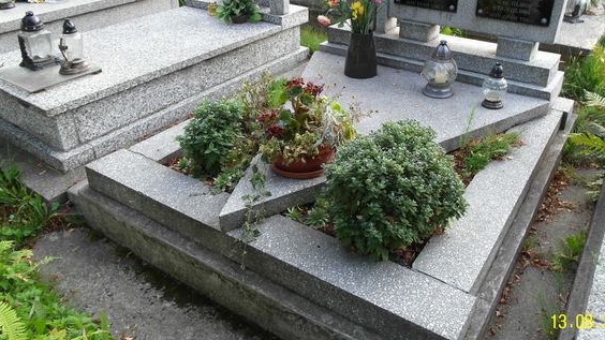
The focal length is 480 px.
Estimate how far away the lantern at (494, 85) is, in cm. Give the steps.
Edge pixels: (499, 62), (489, 109)
Real size ≈ 25.6 cm
Size in pixels = √((499 − 489)² + (109 − 62)²) = 48 px
Depth = focal length × real size ÷ size in pixels = 480 × 25.6 ÷ 48 = 256.0 cm
